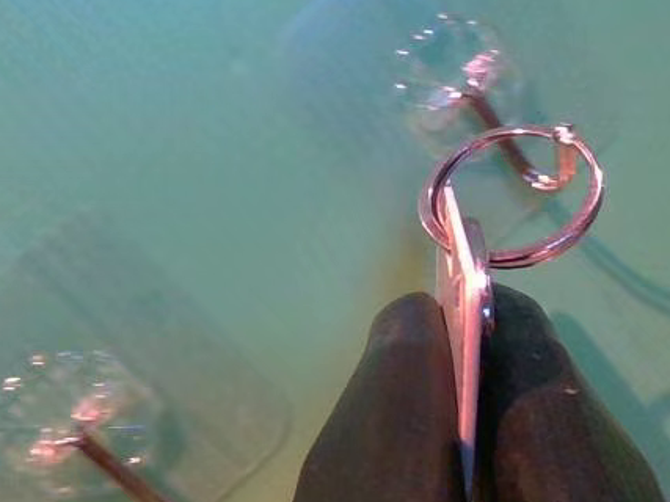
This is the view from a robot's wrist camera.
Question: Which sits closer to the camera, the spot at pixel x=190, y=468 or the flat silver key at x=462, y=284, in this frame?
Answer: flat silver key at x=462, y=284

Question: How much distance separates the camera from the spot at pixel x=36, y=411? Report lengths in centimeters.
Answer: 11.4

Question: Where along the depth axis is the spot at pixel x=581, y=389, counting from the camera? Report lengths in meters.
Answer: 0.070

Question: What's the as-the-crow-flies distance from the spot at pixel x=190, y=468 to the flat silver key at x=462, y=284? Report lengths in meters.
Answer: 0.069

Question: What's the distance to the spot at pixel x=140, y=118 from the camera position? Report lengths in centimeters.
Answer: 11.0

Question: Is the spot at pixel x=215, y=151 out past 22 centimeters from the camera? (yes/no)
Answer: No.

